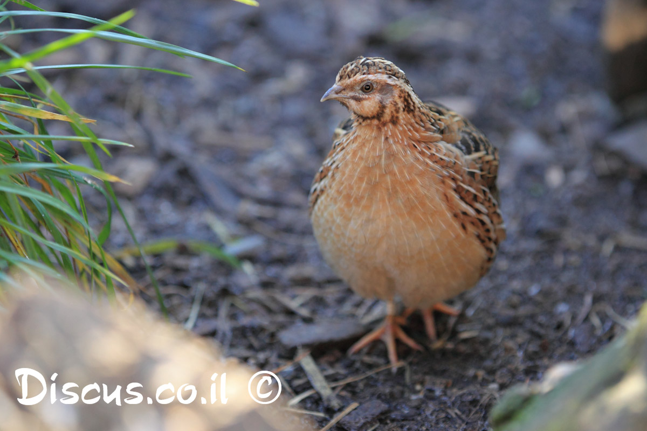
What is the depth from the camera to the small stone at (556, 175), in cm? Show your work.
Opposite edges: (554, 165), (554, 188)
Physical size across the view ≈ 20.5 cm
Size in the image = 188 − 165 = 23 px
Focal length ≈ 590 px
Depth = focal length × physical size / size in the image = 590 × 20.5 / 23 = 525.9 cm
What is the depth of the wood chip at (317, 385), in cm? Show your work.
Opposite edges: (302, 356), (336, 410)
Physical size across the view ≈ 35.2 cm
Size in the image = √((336 − 302)² + (410 − 356)²) = 64 px
Depth = focal length × physical size / size in the image = 590 × 35.2 / 64 = 324.5 cm
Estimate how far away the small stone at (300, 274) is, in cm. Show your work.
Opposite edges: (283, 273), (318, 272)
Physical size across the view ≈ 24.5 cm
Size in the image = √((318 − 283)² + (273 − 272)²) = 35 px
Depth = focal length × physical size / size in the image = 590 × 24.5 / 35 = 413.0 cm
